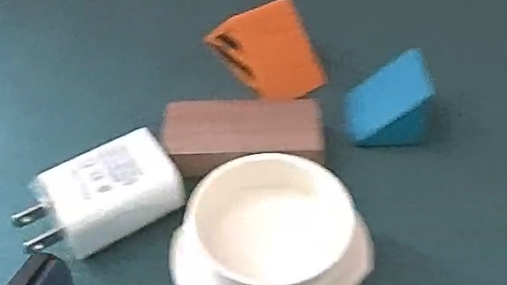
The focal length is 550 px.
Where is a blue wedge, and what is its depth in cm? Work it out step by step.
Pixel: (389, 103)
Endpoints: (389, 62), (389, 147)
Span in the image = 147 − 62 = 85 px
True span ≈ 3.6 cm
Distance = focal length × true span / span in the image = 550 × 3.6 / 85 = 23.3 cm
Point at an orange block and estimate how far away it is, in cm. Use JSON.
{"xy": [268, 48], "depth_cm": 23.1}
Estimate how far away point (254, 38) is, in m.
0.229
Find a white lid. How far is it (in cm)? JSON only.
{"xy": [272, 247], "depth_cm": 16.0}
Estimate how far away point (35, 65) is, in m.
0.248
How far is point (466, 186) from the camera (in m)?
0.201
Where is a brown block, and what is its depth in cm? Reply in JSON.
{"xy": [244, 132], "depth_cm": 20.0}
